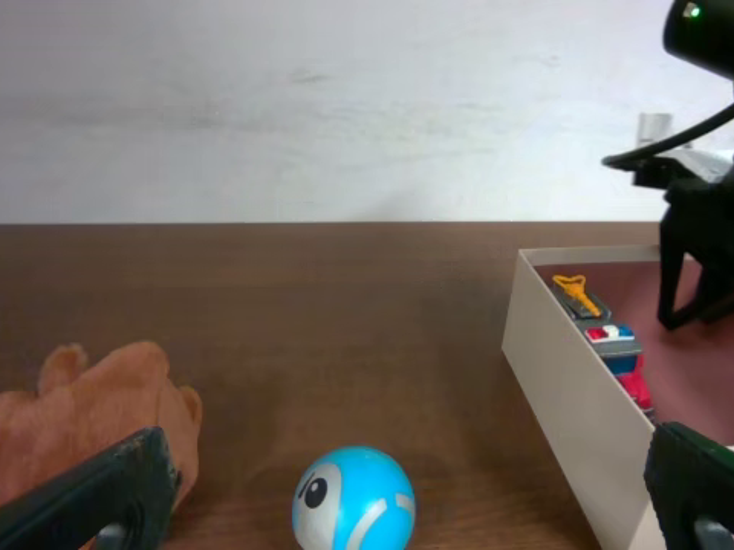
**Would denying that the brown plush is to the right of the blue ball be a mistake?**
no

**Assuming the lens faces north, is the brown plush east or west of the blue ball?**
west

